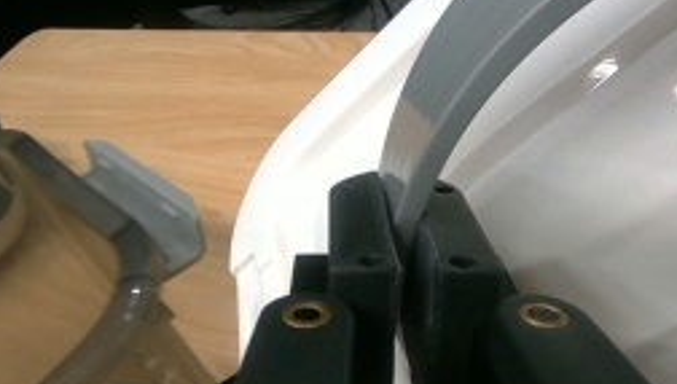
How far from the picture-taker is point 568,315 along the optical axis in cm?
7.3

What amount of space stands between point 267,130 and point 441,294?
1.133 ft

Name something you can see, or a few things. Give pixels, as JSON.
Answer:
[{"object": "grey handle", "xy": [514, 49]}]

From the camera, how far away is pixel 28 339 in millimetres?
343

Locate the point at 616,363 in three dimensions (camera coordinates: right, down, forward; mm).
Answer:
(30, 19, 63)

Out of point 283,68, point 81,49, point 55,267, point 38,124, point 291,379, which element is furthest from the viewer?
point 81,49

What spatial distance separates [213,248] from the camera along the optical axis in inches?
13.72

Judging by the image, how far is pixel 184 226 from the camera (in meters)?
0.214

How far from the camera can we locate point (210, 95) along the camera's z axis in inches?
18.24

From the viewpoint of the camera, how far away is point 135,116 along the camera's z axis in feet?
1.555

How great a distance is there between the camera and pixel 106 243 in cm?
18.6

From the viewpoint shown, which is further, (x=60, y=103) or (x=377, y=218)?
(x=60, y=103)

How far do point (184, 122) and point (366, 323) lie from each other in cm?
39.7

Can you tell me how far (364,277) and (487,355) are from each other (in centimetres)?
1.8

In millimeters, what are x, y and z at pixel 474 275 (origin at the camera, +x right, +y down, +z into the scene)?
(17, 11, 75)

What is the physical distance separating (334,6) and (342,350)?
1.742 meters

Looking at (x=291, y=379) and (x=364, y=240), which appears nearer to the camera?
(x=291, y=379)

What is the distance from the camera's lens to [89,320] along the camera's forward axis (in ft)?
1.108
